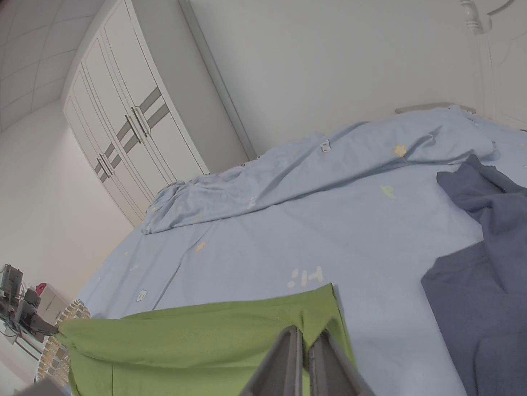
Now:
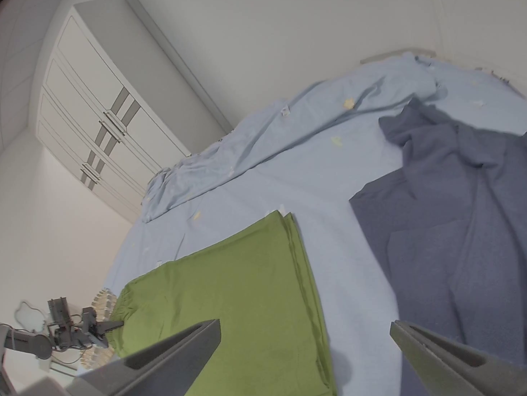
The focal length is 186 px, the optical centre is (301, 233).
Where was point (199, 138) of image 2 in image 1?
[219, 157]
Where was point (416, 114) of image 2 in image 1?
[479, 175]
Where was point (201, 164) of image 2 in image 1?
[218, 186]
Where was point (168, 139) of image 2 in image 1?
[190, 152]
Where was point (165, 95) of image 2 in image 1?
[196, 106]
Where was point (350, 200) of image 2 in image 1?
[422, 281]
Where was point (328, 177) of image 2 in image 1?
[383, 239]
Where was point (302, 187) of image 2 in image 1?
[347, 246]
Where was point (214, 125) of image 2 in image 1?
[239, 148]
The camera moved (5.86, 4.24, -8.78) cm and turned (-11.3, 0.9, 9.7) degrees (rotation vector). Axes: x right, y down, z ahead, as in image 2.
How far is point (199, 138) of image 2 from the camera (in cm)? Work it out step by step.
Same point in image 1: (219, 157)
Lens distortion: too large to triangulate
Depth by eye ≈ 116.2 cm
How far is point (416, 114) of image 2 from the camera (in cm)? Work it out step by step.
Same point in image 1: (479, 175)
Lens distortion: too large to triangulate
Depth by eye ≈ 31.4 cm
